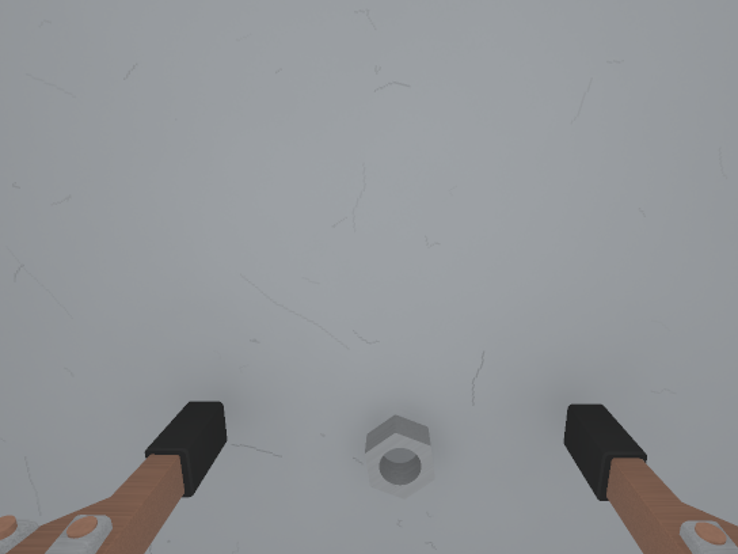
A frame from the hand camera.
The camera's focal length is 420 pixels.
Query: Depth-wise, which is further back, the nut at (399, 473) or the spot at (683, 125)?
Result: It's the nut at (399, 473).
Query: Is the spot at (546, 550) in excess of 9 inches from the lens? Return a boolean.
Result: False
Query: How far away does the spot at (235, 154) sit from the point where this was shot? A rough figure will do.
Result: 5 inches.
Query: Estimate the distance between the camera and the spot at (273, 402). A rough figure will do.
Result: Maybe 5 inches.
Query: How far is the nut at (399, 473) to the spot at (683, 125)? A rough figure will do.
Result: My estimate is 5 inches.
